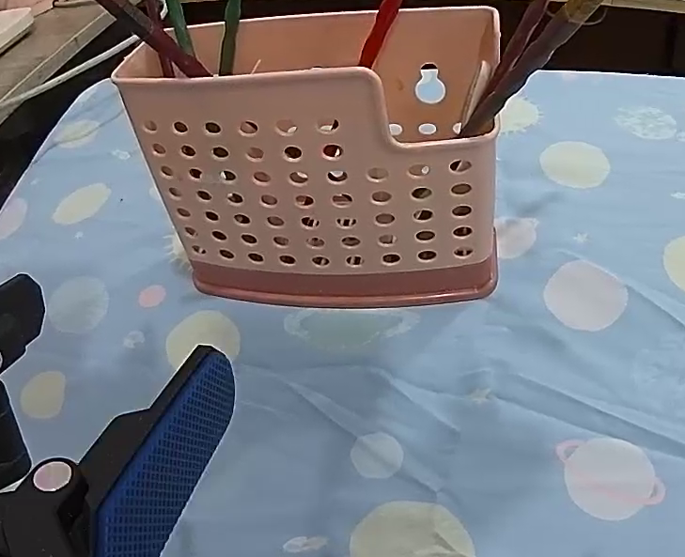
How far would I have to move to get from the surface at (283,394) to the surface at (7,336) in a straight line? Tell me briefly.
Best guess: 17.3 cm.
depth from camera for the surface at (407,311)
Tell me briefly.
Estimated at 32.1 cm.
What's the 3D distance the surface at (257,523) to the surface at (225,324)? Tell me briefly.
Approximately 12.2 cm.
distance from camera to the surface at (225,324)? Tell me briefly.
Depth: 33.5 cm.
